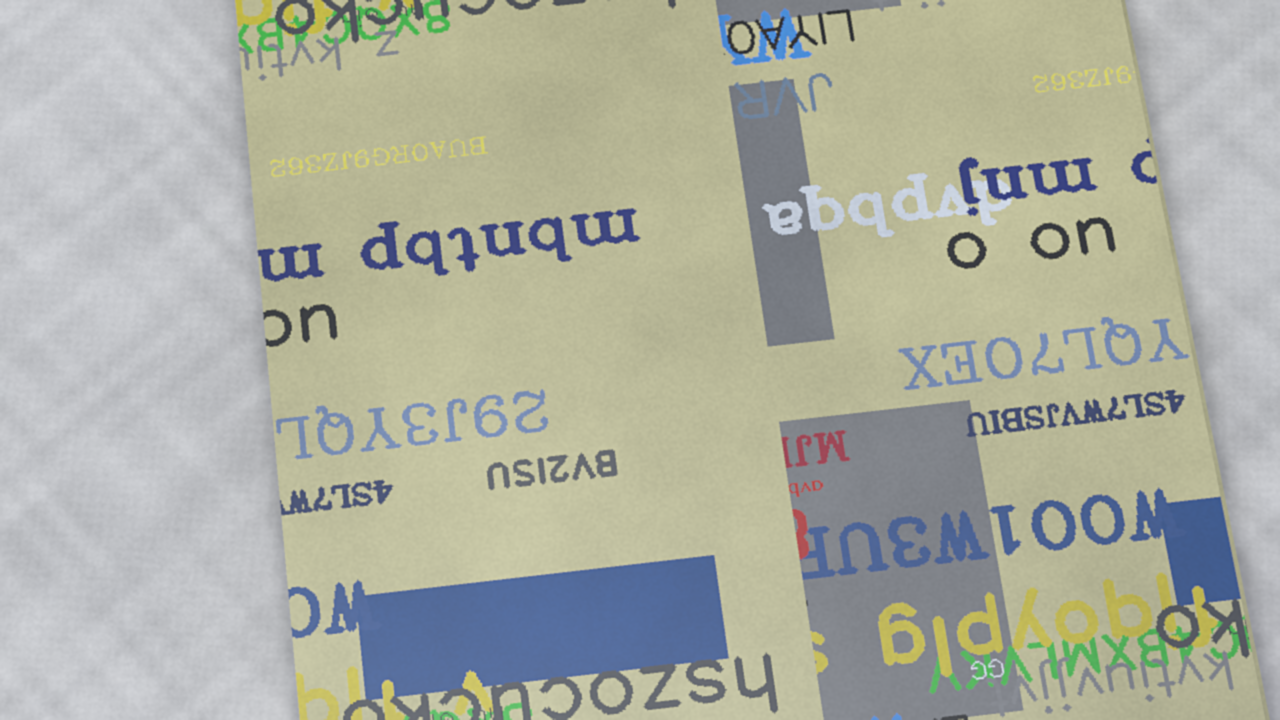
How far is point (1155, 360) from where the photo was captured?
75.2 cm

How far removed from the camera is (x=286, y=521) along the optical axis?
739 mm

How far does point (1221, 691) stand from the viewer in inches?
28.48

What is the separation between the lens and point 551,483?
74.2cm

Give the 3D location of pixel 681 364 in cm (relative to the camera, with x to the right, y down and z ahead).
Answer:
(0.8, 0.1, 75.3)

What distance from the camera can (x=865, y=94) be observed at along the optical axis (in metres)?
0.78

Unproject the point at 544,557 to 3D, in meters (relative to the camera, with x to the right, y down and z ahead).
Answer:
(-0.017, 0.036, 0.736)

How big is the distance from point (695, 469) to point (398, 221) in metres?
0.08

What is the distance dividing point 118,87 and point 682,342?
130 mm

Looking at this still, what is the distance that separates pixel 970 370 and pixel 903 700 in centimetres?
6.7

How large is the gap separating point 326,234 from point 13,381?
0.07 meters

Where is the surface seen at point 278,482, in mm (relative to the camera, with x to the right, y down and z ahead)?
(-66, 22, 743)

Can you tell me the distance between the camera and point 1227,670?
2.379ft

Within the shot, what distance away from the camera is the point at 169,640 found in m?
0.75

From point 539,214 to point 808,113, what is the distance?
5.5 cm

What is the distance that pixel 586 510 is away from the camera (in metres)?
0.74

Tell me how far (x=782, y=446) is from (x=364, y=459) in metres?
0.08

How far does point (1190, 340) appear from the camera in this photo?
75.5 centimetres
